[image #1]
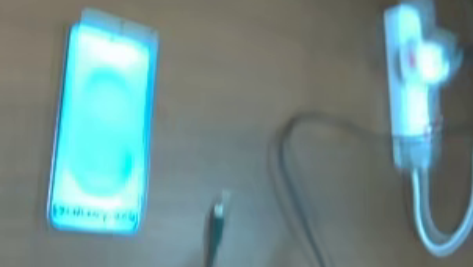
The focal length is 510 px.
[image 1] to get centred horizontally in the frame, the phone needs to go right.
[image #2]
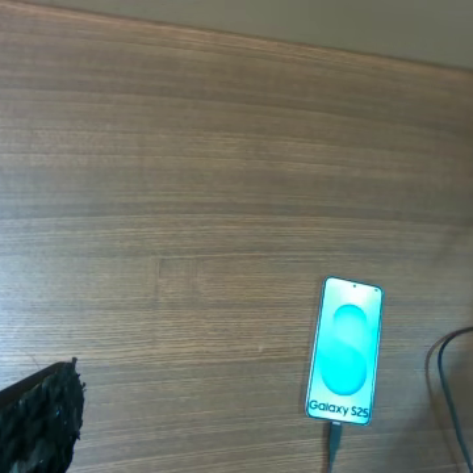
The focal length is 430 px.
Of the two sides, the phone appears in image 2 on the right.
